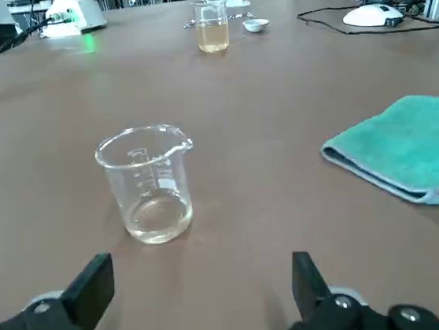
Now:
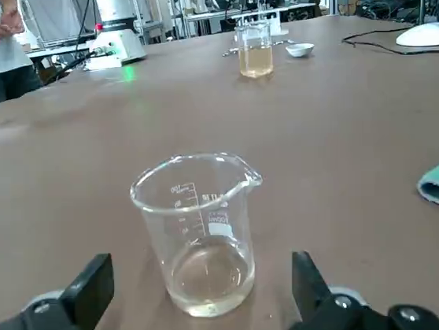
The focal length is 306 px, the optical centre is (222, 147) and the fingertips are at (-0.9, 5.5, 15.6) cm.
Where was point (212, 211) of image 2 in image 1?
[160, 169]
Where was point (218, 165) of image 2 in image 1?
[161, 134]
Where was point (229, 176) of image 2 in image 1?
[169, 142]
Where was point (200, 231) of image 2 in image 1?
[151, 184]
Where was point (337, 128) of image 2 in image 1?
[276, 103]
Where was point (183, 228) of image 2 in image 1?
[138, 182]
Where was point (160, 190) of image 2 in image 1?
[118, 154]
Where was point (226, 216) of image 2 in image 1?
[171, 173]
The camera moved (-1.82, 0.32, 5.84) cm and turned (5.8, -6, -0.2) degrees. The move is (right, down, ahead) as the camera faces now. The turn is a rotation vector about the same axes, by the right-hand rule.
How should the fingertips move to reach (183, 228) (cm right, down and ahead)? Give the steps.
Same point in image 1: (138, 182)
Lens distortion: small
Corrected for the turn = (138, 182) rotated by (-5.8, 6, 0.2) degrees = (170, 212)
Shift in y = 212 - 228 = -16 px
Pixels from centre = 212 - 147 = 65 px
Depth = (focal length * move down - pixels from centre * move ahead) / shift = (306 * 0.32 - 65 * 5.84) / (-16) = (97.92 - 379.6) / (-16) = -281.68 / (-16) = 17.6 cm
Right of the camera = (x - centre x) * depth / focal length = (183 - 222) * 17.6 / 306 = -2.2 cm
Down from the camera = (y - centre y) * depth / focal length = (228 - 147) * 17.6 / 306 = 4.7 cm
From the fingertips = (right, down, depth) - fingertips = (-2.2, 4.7, 17.6) - (-0.9, 5.5, 15.6) = (-1.3, -0.8, 2.0) cm
Between the fingers? no
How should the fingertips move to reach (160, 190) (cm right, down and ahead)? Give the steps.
Same point in image 1: (118, 154)
Lens distortion: small
Corrected for the turn = (118, 154) rotated by (-5.8, 6, 0.2) degrees = (152, 184)
Shift in x = 152 - 160 = -8 px, too small to triangulate
Estimated depth ≈ 17.7 cm
Right of the camera = (x - centre x) * depth / focal length = (160 - 222) * 17.7 / 306 = -3.6 cm
Down from the camera = (y - centre y) * depth / focal length = (190 - 147) * 17.7 / 306 = 2.5 cm
From the fingertips = (right, down, depth) - fingertips = (-3.6, 2.5, 17.7) - (-0.9, 5.5, 15.6) = (-2.7, -3.0, 2.1) cm
Between the fingers? no
